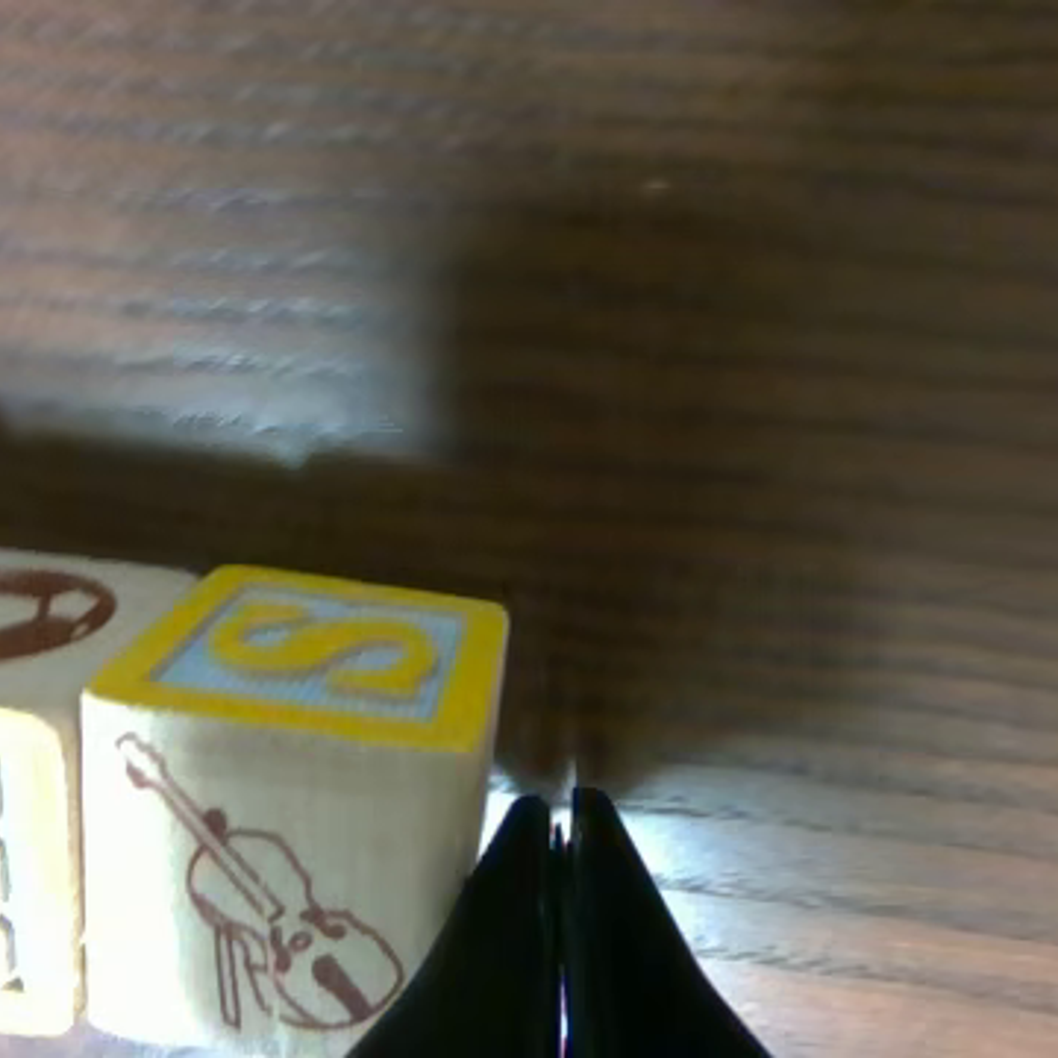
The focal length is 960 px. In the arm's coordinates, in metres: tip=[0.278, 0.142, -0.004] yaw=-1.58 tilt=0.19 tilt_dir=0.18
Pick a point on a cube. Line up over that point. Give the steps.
Cube: pixel (292, 715)
Going straight down, the gripper lands at: (542, 826)
Gap right in the image ≈ -0.018 m
Gap up in the image ≈ 0.025 m
Image right, in the arm's axes = (cos(yaw), sin(yaw)) = (cos(-1.58), sin(-1.58)) = (-0.009, -1.000)
Image up, in the arm's axes = (-sin(yaw), cos(yaw)) = (1.000, -0.009)
Move = gap right · image right + gap up · image up = -0.018 · (-0.009, -1.000) + 0.025 · (1.000, -0.009) = (0.025, 0.018) m
Goal = tip + move = (0.278, 0.142) + (0.025, 0.018) = (0.303, 0.160) m
Distance to move = √(0.025² + 0.018²) = 0.031 m
Lined up already (within 0.02 m)? 0.031 ≥ 0.02, so no
